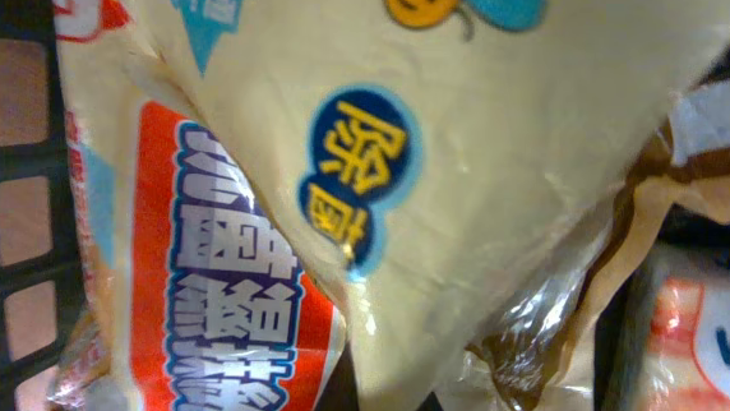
Prompt: Could you estimate how far the spot at pixel (685, 232) is from the camera? No need to be exact.
Response: 88 millimetres

Prompt: Which one is less deep in the scene, the spot at pixel (64, 304) or the spot at pixel (139, 208)?
Response: the spot at pixel (139, 208)

Prompt: Which is nearer to the camera, would you say: the spot at pixel (102, 179) or the spot at pixel (682, 167)?
Response: the spot at pixel (682, 167)

Prompt: Find the real distance, not the image one, between the spot at pixel (682, 167) and the spot at pixel (68, 171). No need to be exact.
Response: 151 millimetres

Prompt: The spot at pixel (64, 304) to the spot at pixel (148, 345), how far? No need to be exact.
Response: 44 millimetres

